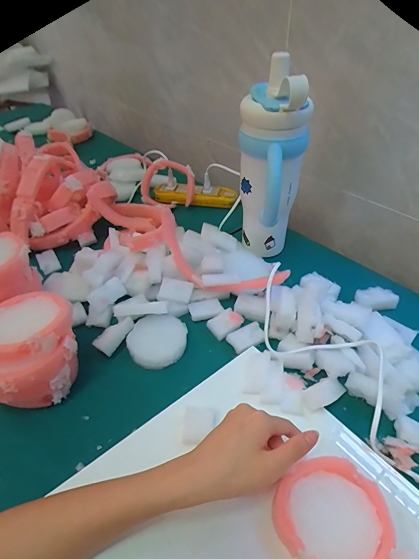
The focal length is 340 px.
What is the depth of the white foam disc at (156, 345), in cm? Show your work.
Edges: (126, 342), (187, 342)
Physical size ≈ 8.3 cm
Size in the image = 187 − 126 = 61 px
Depth = focal length × physical size ÷ size in the image = 340 × 8.3 ÷ 61 = 46.3 cm
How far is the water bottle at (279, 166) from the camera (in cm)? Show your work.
Edges: (281, 52), (264, 257)
Physical size ≈ 30.9 cm
Size in the image = √((281 − 264)² + (257 − 52)²) = 206 px
Depth = focal length × physical size ÷ size in the image = 340 × 30.9 ÷ 206 = 51.0 cm
